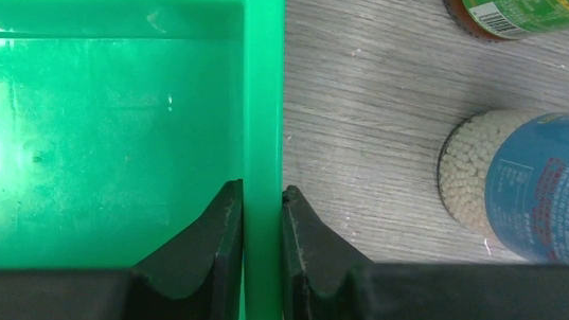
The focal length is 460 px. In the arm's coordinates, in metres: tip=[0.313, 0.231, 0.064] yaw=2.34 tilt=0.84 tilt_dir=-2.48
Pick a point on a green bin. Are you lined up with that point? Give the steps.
Green bin: pixel (54, 84)
Spot straight below the gripper: (259, 193)
Offset right in the image ≈ -0.078 m
Offset up in the image ≈ 0.038 m
Image right, in the arm's axes = (cos(yaw), sin(yaw)) = (cos(2.34), sin(2.34)) = (-0.696, 0.718)
Image up, in the arm's axes = (-sin(yaw), cos(yaw)) = (-0.718, -0.696)
Move = offset right · image right + offset up · image up = -0.078 · (-0.696, 0.718) + 0.038 · (-0.718, -0.696) = (0.027, -0.082) m
Target = tip + move = (0.313, 0.231) + (0.027, -0.082) = (0.340, 0.149) m
Length of the move = √(0.027² + (-0.082)²) = 0.086 m
Lined up (within 0.02 m)? 0.086 ≥ 0.02, so no
